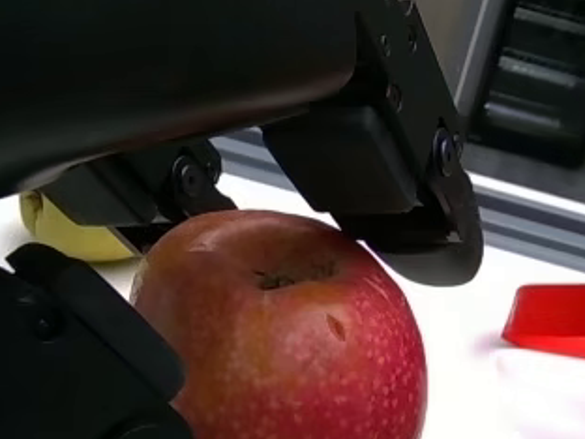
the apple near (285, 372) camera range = 123 mm
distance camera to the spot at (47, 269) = 95 mm
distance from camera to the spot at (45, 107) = 68 mm
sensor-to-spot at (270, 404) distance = 121 mm
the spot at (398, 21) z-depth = 120 mm
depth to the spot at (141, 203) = 160 mm
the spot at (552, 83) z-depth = 3583 mm
